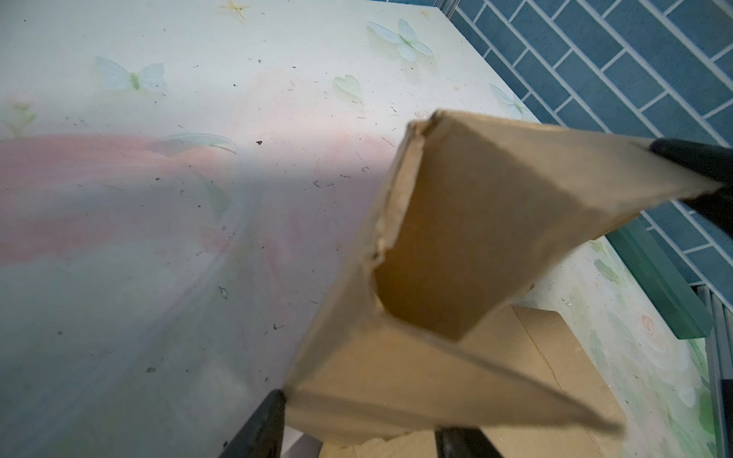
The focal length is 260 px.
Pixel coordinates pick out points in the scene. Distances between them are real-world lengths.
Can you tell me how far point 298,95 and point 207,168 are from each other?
12.4 cm

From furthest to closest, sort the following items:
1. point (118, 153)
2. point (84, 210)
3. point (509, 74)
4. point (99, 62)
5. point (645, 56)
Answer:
point (509, 74), point (645, 56), point (99, 62), point (118, 153), point (84, 210)

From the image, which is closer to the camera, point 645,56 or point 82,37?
point 82,37

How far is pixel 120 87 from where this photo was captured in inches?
7.38

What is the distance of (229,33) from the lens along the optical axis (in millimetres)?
256

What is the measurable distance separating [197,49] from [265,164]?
127 millimetres

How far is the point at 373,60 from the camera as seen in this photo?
1.136 feet

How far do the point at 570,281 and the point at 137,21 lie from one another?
1.658ft

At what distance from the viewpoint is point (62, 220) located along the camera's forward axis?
5.59 inches

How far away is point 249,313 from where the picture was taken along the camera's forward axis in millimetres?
159

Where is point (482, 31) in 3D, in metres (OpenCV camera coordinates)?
(0.278, -0.450, 0.567)

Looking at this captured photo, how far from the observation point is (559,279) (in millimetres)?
306

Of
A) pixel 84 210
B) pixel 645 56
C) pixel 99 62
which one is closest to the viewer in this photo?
pixel 84 210

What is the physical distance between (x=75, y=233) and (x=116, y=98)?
0.10 m

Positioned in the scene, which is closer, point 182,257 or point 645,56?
point 182,257

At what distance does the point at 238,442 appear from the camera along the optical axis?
0.220 feet

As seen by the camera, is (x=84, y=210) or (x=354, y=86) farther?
(x=354, y=86)

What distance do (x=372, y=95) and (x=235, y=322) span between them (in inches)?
11.01

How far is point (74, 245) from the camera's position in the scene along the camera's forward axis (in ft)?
0.46

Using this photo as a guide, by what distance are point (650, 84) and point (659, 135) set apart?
0.08 meters

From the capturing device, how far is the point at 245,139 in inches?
8.31

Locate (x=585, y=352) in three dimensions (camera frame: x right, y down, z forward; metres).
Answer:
(0.241, 0.100, 0.270)

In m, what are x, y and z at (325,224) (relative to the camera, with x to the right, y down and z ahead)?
(-0.025, -0.019, 0.207)
